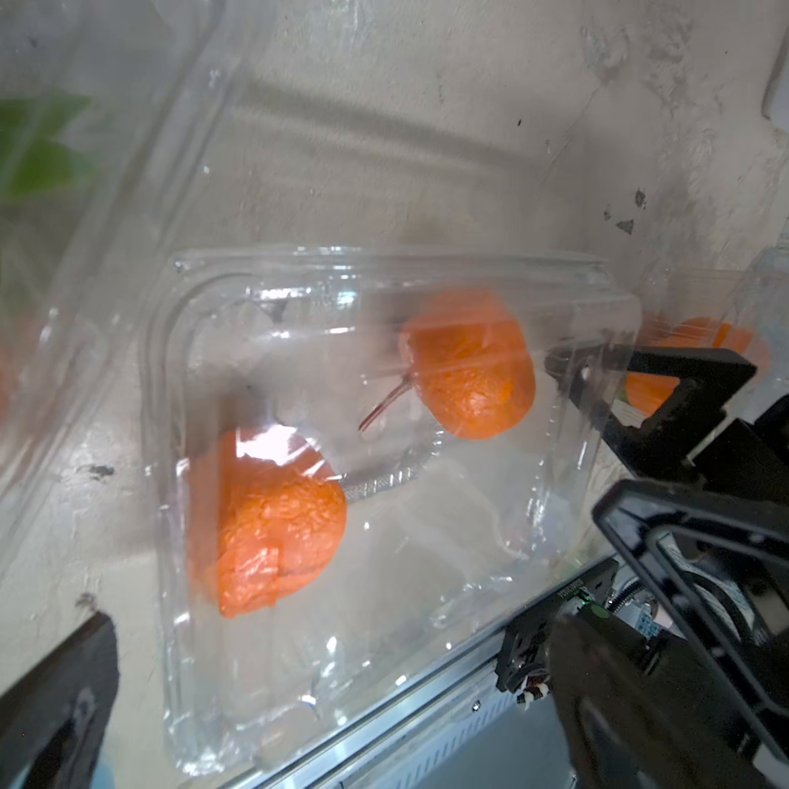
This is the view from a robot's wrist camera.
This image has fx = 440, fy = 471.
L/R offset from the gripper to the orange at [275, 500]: left: 1.9 cm
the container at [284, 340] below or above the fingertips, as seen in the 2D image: above
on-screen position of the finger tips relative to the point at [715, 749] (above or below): above
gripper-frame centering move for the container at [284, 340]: left: 1.8 cm, up: 3.1 cm
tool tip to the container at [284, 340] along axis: 8.2 cm
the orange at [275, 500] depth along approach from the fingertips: 4.5 cm
